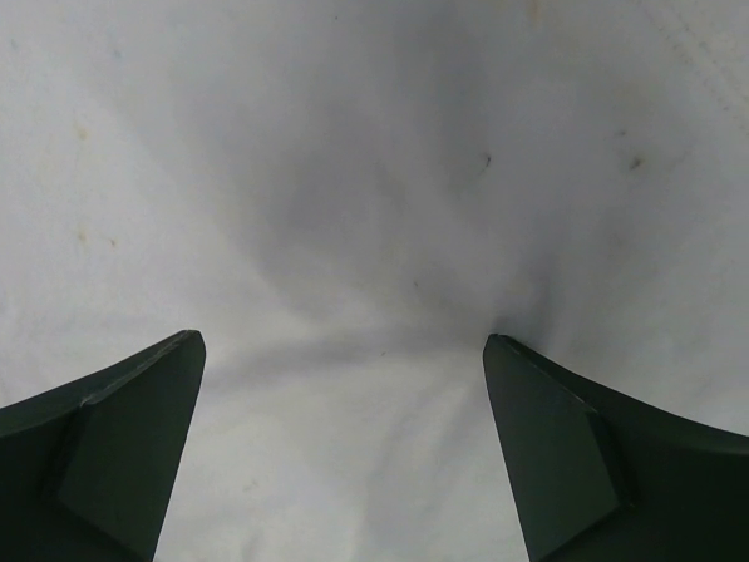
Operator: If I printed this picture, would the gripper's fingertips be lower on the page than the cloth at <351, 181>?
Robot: yes
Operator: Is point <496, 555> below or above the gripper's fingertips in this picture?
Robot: below
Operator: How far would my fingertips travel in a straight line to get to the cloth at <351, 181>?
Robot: 4.9 centimeters
